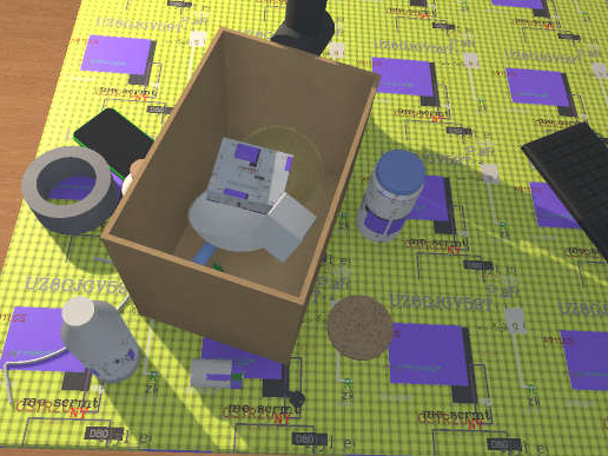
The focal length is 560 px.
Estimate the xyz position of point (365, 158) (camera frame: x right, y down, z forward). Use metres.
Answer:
(0.095, -0.108, 0.863)

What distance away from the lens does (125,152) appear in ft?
2.69

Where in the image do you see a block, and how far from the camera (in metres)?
(284, 228), 0.574 metres

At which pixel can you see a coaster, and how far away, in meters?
(359, 328), 0.731 meters

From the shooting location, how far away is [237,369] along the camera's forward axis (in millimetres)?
664

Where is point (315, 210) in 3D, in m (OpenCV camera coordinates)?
(0.015, -0.026, 0.809)

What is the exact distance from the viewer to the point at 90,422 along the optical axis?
0.65m

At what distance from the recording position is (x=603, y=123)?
3.090ft

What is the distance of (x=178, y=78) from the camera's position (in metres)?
0.90

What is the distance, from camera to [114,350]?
0.59 metres

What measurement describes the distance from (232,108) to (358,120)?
183mm

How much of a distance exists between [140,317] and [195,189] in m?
0.18

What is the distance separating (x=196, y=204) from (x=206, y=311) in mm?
183

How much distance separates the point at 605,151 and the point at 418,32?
14.75 inches

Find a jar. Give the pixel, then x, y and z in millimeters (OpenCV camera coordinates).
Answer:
(390, 196), at (105, -39, 686)

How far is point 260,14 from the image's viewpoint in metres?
0.99

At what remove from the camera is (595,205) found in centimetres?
84.0
